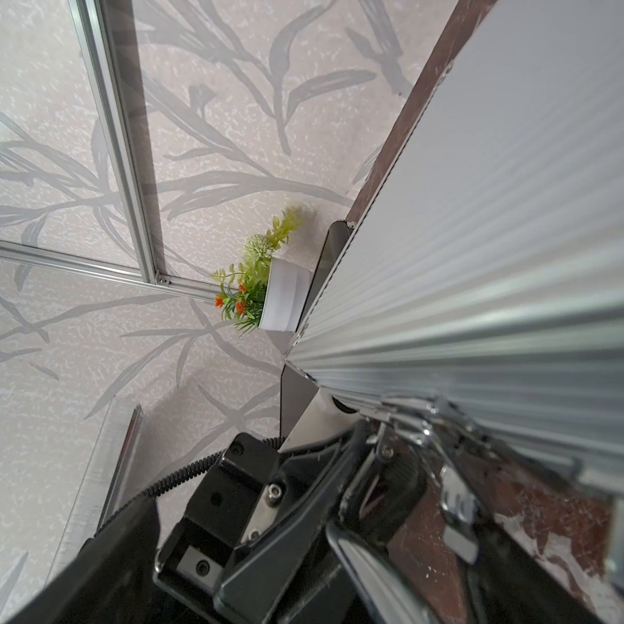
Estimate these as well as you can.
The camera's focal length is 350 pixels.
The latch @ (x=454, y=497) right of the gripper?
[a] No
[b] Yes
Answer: b
